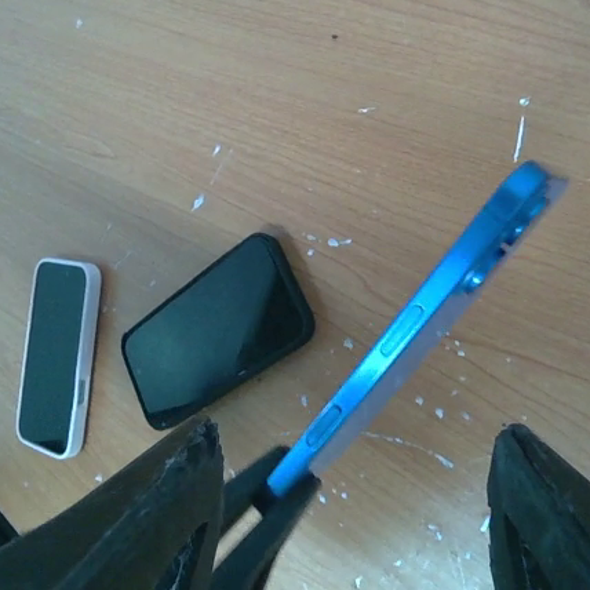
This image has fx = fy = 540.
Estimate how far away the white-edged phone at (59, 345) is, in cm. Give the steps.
Actual size ≈ 15.3 cm
Edge pixels: (46, 454), (70, 259)
Size in pixels = √((70 − 46)² + (454 − 259)²) = 196 px
Depth = focal length × actual size ÷ size in pixels = 540 × 15.3 ÷ 196 = 42.2 cm
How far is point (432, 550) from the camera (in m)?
0.280
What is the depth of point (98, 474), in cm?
40.6
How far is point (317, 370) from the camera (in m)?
0.320
